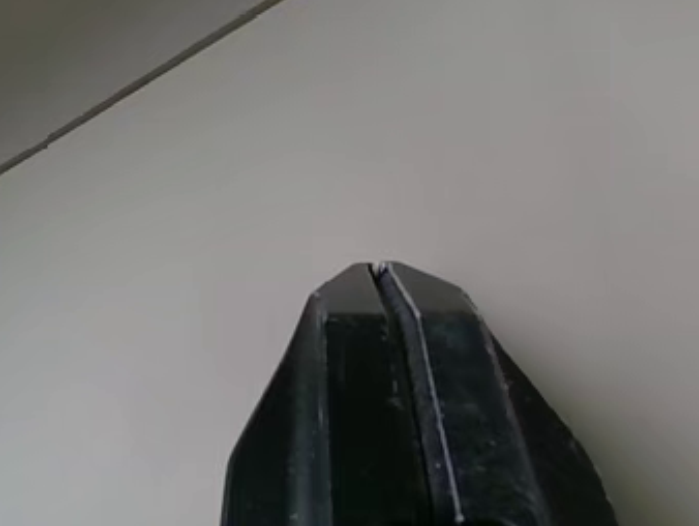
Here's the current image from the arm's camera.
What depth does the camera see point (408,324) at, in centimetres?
The depth is 8.3 centimetres.

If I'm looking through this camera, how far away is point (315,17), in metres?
Roughly 0.134 metres.

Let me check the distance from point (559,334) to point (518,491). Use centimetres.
About 3.6 centimetres apart.

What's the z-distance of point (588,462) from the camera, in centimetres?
It's 7.4 centimetres away.

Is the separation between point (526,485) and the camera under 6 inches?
yep

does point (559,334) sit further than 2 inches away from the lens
yep

